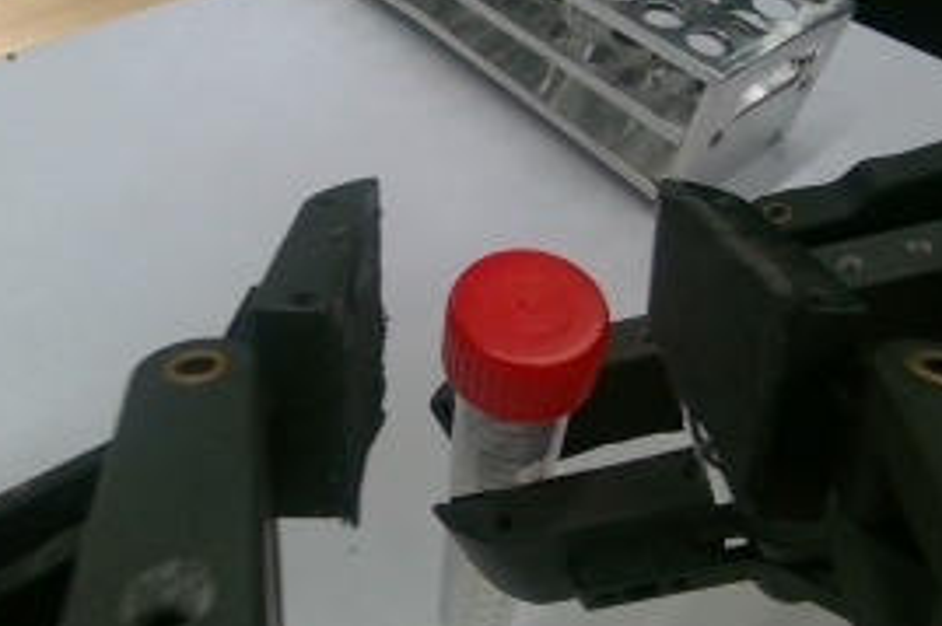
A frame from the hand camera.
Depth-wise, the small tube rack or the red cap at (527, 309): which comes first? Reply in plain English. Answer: Of the two, the small tube rack and the red cap at (527, 309), the one nearest the camera is the red cap.
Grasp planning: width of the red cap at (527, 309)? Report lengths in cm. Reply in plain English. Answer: The real width of the red cap at (527, 309) is roughly 2.1 centimetres.
